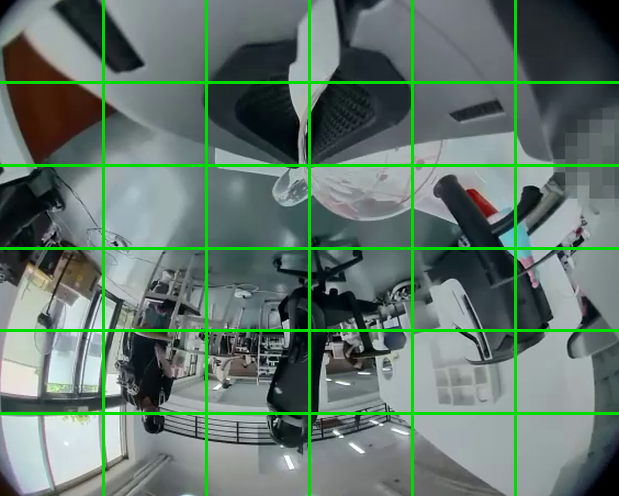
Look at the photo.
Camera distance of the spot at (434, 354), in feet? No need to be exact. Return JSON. {"answer_ft": 7}
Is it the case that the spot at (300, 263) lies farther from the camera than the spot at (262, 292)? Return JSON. {"answer": false}
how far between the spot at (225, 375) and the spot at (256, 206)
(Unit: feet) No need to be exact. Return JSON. {"answer_ft": 15}
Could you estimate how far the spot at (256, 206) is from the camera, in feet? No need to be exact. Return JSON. {"answer_ft": 3}
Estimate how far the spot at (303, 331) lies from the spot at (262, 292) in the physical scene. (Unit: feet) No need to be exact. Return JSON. {"answer_ft": 4}
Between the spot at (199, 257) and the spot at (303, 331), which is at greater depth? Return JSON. {"answer": "spot at (199, 257)"}
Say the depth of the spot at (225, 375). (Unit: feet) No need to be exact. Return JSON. {"answer_ft": 11}
